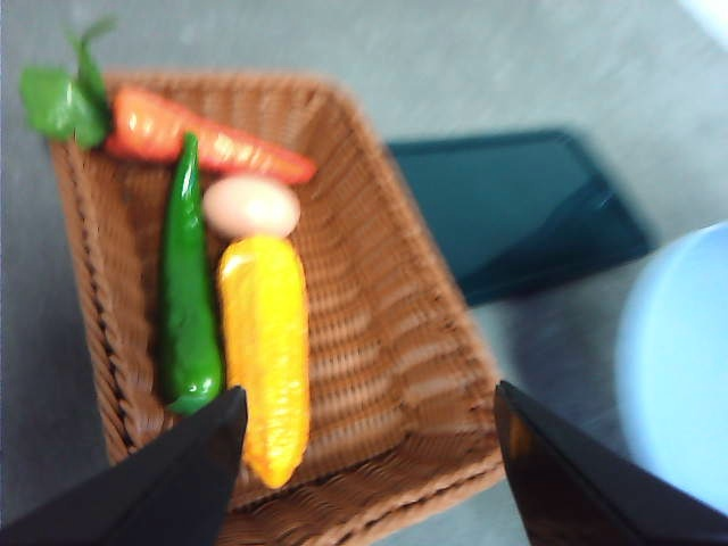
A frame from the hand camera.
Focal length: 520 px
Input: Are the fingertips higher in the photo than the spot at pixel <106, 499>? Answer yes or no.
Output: Yes.
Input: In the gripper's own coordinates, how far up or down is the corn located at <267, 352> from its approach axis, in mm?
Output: 63 millimetres down.
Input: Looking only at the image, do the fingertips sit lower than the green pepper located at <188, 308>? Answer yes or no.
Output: Yes.
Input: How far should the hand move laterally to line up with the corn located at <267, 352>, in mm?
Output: 56 millimetres left.
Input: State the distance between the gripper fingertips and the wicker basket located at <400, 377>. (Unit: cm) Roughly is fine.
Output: About 21 centimetres.
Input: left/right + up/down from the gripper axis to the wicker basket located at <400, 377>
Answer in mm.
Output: 17 millimetres right / 109 millimetres down.
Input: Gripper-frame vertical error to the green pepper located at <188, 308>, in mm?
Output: 47 millimetres down.
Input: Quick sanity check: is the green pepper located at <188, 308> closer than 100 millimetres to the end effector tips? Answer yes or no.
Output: No.
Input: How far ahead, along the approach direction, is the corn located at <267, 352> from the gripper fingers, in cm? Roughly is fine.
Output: About 14 centimetres.
